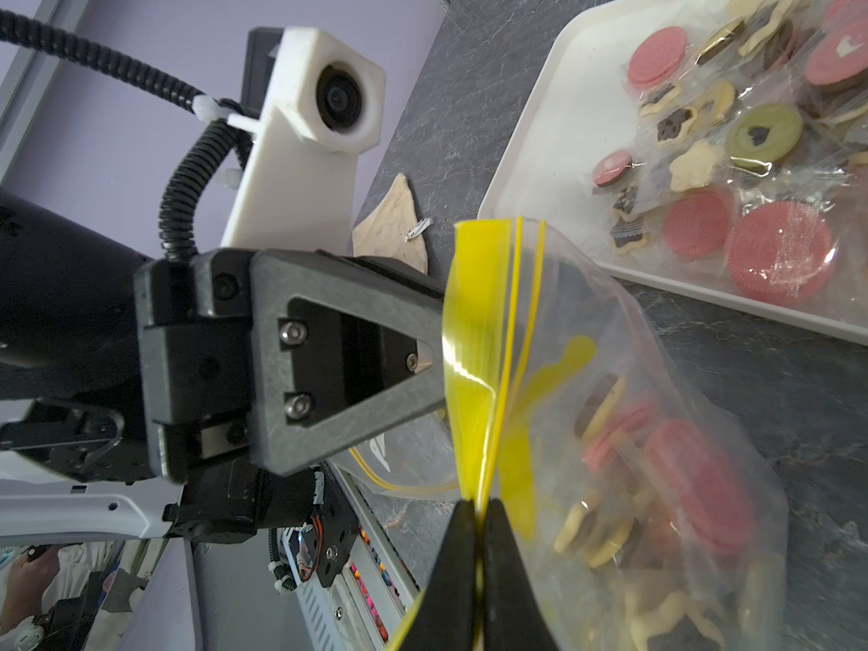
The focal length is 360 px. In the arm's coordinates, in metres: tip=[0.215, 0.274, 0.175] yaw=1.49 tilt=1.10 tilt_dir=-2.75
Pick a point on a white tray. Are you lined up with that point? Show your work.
White tray: pixel (577, 120)
Spot straight below the gripper: (670, 519)
Gap right in the image ≈ -0.011 m
Gap up in the image ≈ 0.305 m
Image right, in the arm's axes = (cos(yaw), sin(yaw)) = (cos(1.49), sin(1.49)) = (0.081, 0.997)
Image up, in the arm's axes = (-sin(yaw), cos(yaw)) = (-0.997, 0.081)
Move = gap right × image right + gap up × image up = -0.011 × (0.081, 0.997) + 0.305 × (-0.997, 0.081) = (-0.305, 0.014) m
New position = tip + move = (0.215, 0.274) + (-0.305, 0.014) = (-0.090, 0.288) m
Length of the move = √((-0.305)² + 0.014²) = 0.305 m
Lined up (within 0.02 m)? 0.305 ≥ 0.02, so no
